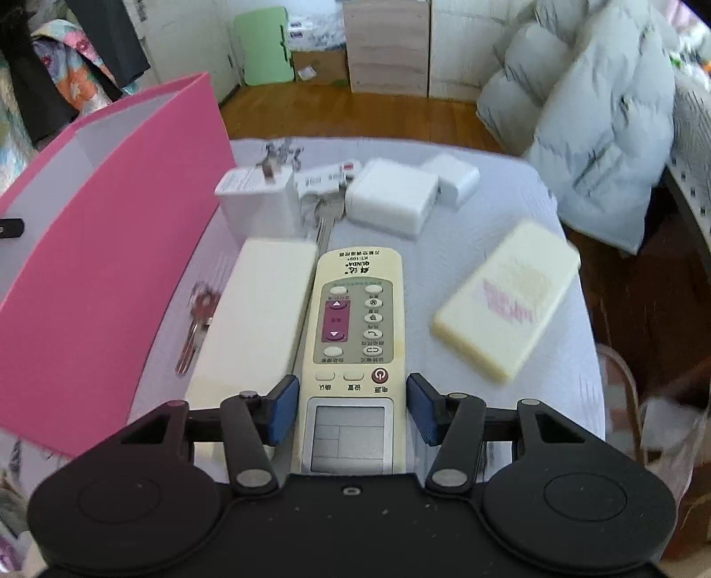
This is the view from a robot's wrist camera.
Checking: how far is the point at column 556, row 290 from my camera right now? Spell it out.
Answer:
seven inches
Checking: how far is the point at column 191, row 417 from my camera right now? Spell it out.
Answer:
three inches
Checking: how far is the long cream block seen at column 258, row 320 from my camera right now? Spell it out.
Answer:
seven inches
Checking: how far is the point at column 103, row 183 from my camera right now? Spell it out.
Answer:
five inches
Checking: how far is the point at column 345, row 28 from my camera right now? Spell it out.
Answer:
fifty-two inches
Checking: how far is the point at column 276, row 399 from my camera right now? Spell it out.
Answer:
four inches
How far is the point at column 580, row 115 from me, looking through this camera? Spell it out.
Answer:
fifteen inches
